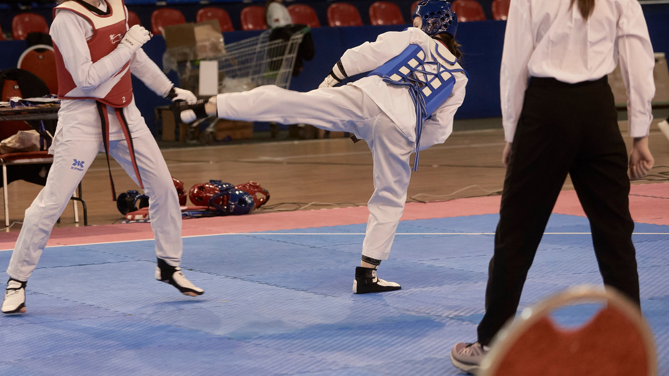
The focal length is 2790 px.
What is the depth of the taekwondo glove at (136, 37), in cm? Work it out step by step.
Endpoints: (144, 27), (129, 46)
Real span: about 10.9 cm
Span in the image = sqrt((144 - 129)^2 + (46 - 27)^2) = 24 px
Distance from the camera = focal length * real span / span in the image = 2790 * 10.9 / 24 = 1267.1 cm
